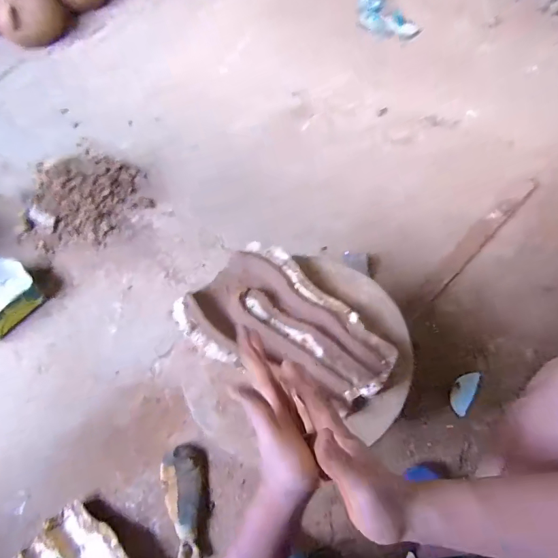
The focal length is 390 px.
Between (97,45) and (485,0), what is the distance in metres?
1.667

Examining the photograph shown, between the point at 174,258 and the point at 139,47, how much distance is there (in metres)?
1.136

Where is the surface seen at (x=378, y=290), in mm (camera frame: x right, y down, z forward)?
(187, 26, 726)

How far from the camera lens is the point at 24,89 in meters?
1.580

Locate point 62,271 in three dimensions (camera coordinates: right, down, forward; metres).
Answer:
(-0.637, -0.016, 1.162)

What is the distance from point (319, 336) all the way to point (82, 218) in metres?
0.946

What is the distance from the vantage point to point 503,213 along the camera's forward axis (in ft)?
3.777

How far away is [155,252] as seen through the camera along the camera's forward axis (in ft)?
3.926

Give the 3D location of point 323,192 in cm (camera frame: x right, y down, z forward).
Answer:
(19.3, -35.4, 170.1)

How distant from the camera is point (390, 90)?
1562 mm

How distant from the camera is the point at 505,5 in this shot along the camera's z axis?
181.1 cm

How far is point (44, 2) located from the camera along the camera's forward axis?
181.4 centimetres

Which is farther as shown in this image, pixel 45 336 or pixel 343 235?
pixel 343 235

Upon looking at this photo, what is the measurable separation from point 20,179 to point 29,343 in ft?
2.876

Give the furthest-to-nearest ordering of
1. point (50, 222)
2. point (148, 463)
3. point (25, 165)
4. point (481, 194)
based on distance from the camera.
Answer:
point (25, 165)
point (481, 194)
point (50, 222)
point (148, 463)

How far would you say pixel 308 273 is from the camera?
0.742m

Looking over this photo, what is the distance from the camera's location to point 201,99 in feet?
5.273

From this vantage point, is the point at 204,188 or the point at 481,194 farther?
the point at 204,188

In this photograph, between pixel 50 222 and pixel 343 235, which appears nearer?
pixel 50 222

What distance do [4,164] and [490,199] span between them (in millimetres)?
1826

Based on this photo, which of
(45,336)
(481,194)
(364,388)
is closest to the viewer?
(364,388)

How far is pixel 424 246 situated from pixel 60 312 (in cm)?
132.5

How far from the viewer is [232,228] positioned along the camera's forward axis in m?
1.681
